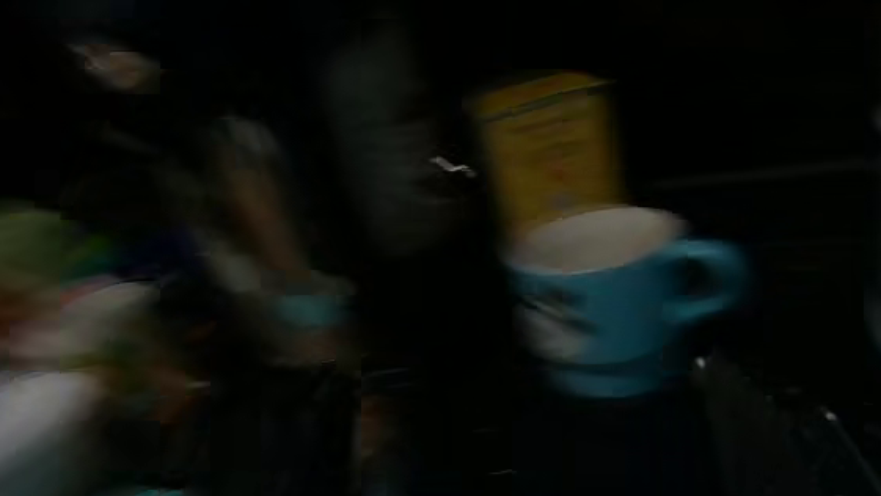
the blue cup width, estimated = 11.8 cm
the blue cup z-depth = 31.3 cm
